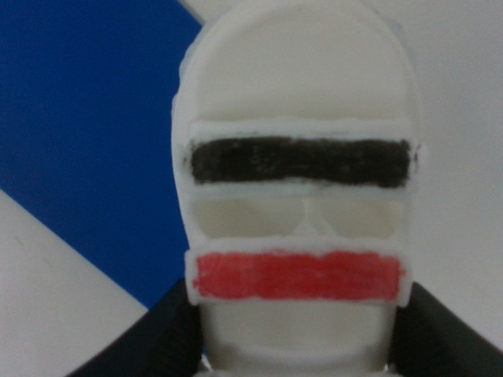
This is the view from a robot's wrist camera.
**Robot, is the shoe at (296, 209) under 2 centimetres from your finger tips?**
No

